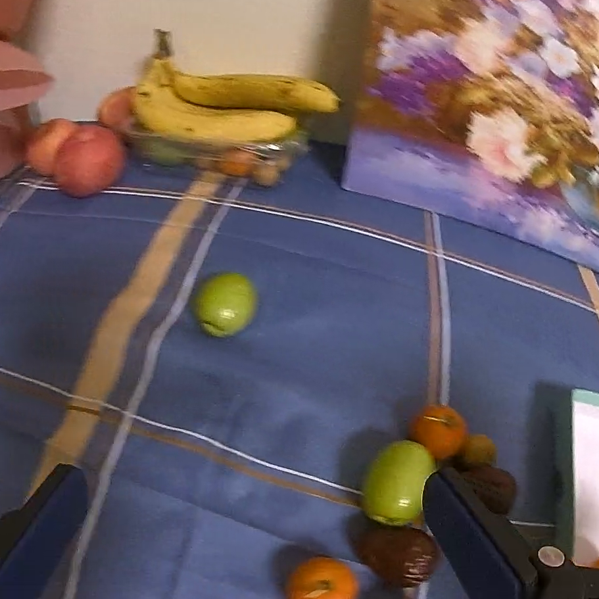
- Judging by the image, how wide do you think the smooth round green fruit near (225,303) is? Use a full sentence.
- The physical width of the smooth round green fruit near (225,303) comes out to 4.4 centimeters.
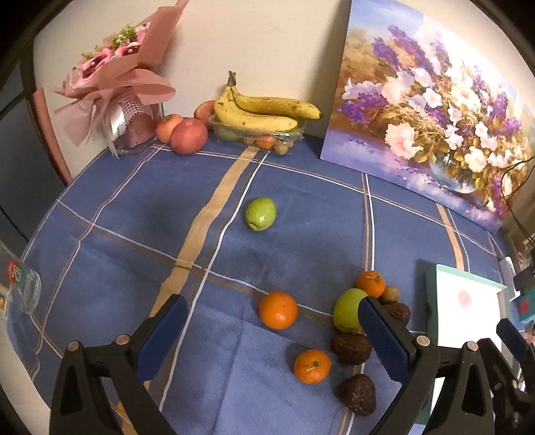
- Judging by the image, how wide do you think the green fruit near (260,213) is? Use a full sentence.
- The physical width of the green fruit near (260,213) comes out to 3.9 centimeters.
